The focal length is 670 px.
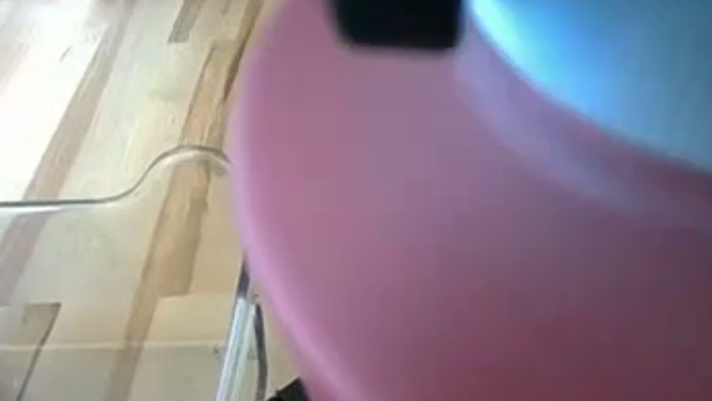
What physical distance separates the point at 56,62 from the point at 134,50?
1.86 inches

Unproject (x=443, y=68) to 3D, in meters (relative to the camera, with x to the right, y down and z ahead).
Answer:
(0.008, -0.012, 0.061)

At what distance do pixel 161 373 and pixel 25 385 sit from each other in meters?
0.056

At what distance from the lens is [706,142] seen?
4.8 centimetres

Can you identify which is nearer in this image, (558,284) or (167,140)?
(558,284)

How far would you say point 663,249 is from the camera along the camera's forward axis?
50 millimetres

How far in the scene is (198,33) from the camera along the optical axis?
44.1 cm

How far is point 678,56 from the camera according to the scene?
46mm

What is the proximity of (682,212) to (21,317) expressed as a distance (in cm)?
32.4

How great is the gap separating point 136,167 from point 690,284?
35.1 cm

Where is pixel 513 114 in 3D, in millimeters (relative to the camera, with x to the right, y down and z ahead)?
(14, -7, 56)

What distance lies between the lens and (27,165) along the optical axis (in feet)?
1.269

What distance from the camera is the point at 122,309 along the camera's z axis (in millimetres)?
312

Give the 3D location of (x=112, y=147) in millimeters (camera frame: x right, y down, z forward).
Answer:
(-128, -28, 386)

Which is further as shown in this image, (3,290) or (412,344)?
(3,290)

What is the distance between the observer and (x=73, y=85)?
427 mm

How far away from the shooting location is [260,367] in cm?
28.0

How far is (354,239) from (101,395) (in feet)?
0.863

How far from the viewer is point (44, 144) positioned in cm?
39.6

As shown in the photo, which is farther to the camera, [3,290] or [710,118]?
[3,290]
